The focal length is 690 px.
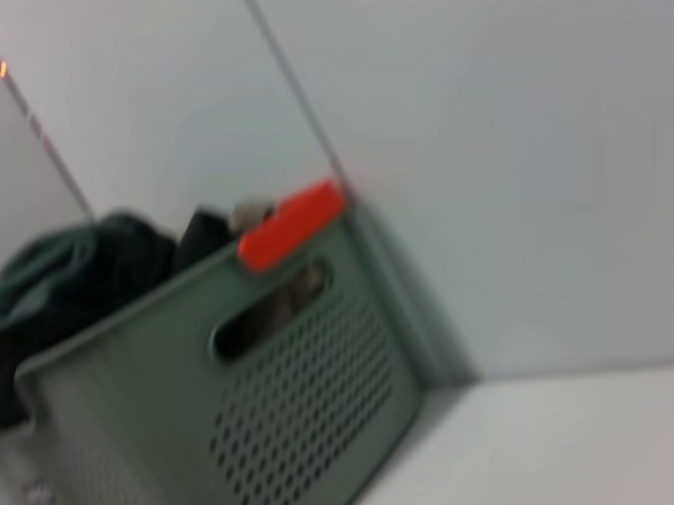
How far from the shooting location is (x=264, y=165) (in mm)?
585

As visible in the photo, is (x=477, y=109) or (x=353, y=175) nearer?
(x=477, y=109)

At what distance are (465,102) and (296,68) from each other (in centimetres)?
13.8

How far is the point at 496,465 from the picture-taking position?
442 mm

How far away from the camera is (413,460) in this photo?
19.80 inches

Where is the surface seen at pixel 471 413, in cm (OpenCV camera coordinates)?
(10.1, 12.2, 52.2)

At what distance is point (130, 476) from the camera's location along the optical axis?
425 millimetres

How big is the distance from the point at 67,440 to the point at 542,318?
1.057 ft

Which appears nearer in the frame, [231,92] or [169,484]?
[169,484]

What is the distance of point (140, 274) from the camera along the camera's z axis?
551 mm

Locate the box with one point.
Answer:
(286, 408)

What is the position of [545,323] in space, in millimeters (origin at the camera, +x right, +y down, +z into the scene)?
(147, 50, 487)

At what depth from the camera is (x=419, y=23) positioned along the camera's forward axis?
0.43 m

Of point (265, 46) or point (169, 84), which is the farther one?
point (169, 84)

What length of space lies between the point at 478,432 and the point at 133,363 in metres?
0.24

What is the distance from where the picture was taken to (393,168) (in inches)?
19.82

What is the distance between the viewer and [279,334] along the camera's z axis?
1.559 feet

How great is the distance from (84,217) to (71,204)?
1.9 centimetres
